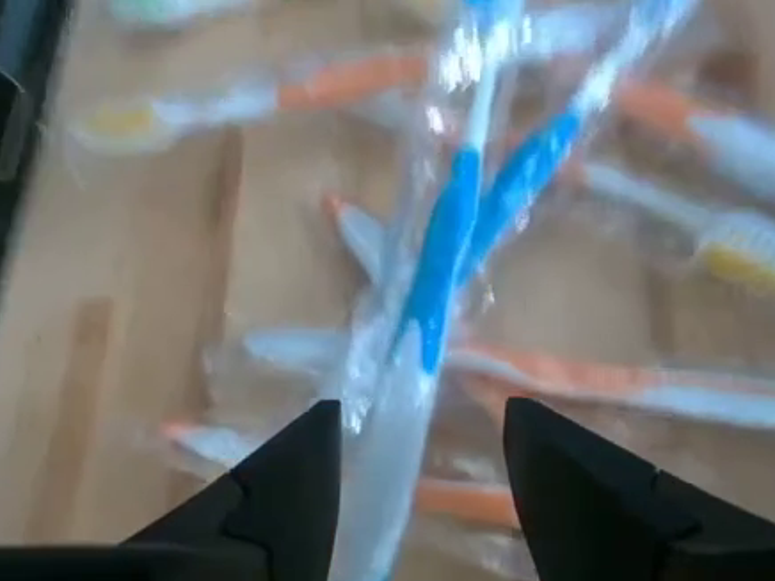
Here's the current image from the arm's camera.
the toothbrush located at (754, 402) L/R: right
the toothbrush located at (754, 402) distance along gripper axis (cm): 2.1
